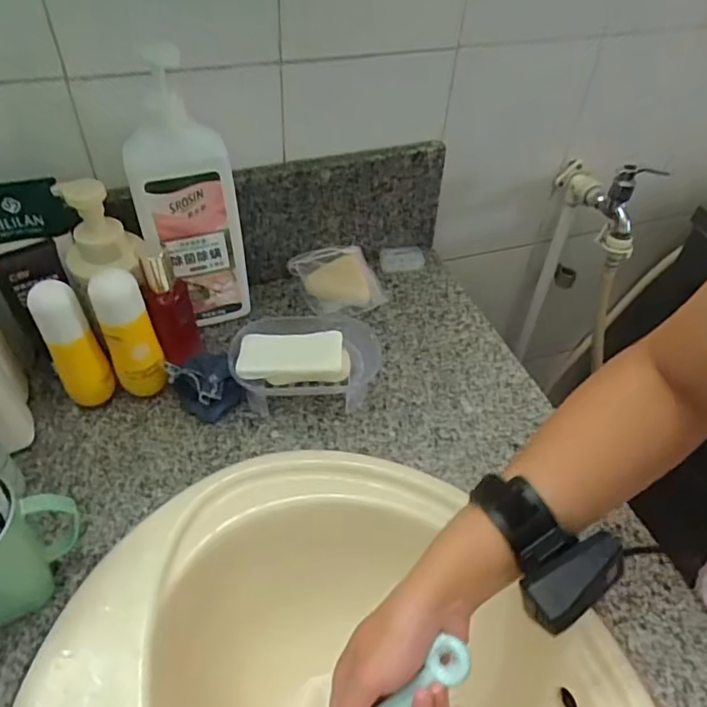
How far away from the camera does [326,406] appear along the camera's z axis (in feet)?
1.96

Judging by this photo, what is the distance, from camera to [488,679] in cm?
47.8

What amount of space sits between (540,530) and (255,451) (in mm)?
292

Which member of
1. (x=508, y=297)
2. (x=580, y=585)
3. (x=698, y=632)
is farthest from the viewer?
(x=508, y=297)

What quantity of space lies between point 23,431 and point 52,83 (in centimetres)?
31.8

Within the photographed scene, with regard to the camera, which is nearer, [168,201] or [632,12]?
[168,201]

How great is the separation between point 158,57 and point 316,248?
0.962ft

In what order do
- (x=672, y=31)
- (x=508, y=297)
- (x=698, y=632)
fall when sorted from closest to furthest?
(x=698, y=632)
(x=672, y=31)
(x=508, y=297)

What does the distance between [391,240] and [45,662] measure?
567 millimetres

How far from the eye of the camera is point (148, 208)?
21.47 inches

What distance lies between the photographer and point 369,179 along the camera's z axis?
663 mm

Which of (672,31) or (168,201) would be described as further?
(672,31)

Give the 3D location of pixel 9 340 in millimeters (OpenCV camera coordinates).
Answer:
(-350, -13, 577)

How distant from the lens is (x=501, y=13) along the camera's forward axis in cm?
54.1

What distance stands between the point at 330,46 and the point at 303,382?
32.6cm

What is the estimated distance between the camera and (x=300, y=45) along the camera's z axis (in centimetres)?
53.8

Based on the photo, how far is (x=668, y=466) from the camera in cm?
38.5

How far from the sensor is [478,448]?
0.57m

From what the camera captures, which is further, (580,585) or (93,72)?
(93,72)

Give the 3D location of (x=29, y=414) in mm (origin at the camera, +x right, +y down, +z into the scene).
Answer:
(-317, 60, 557)

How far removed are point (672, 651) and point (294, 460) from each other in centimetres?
34.9

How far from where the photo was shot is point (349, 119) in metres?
0.76

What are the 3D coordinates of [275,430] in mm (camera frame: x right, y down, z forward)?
(-79, 78, 578)
